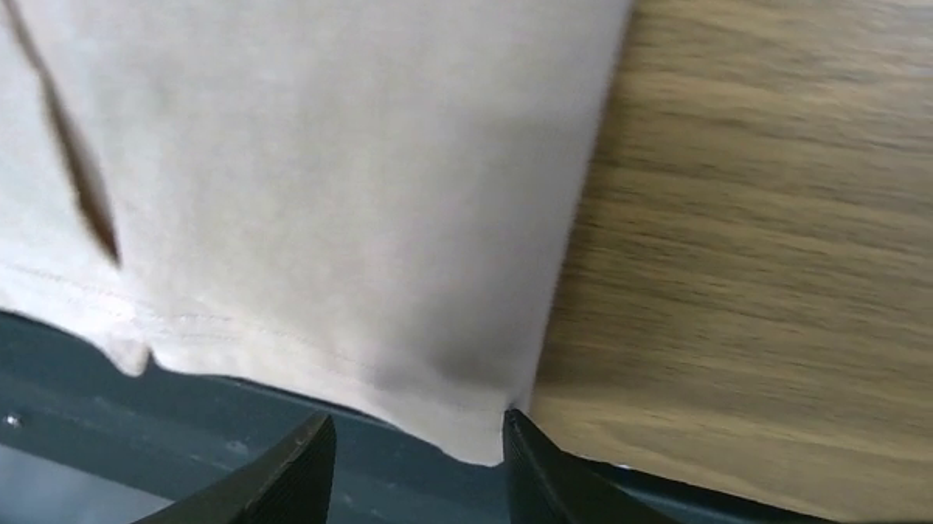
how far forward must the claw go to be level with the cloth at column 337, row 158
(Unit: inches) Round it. 1
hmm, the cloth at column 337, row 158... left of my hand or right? left
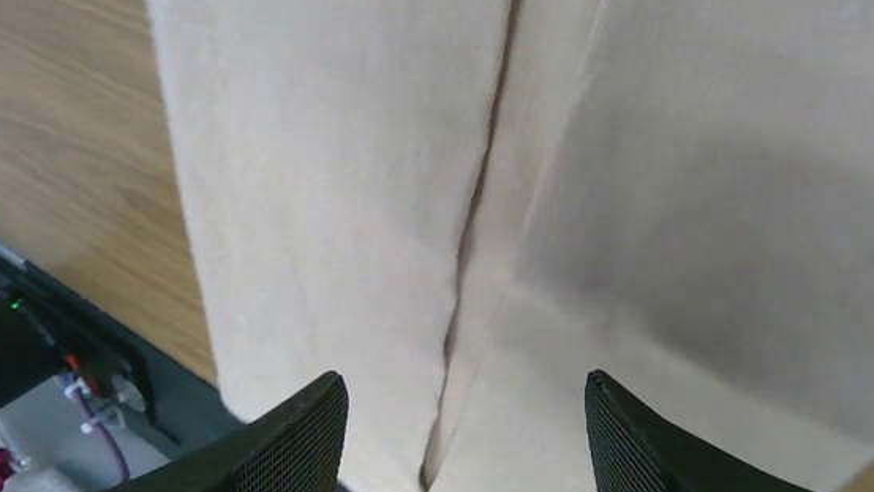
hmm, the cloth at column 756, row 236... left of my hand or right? right
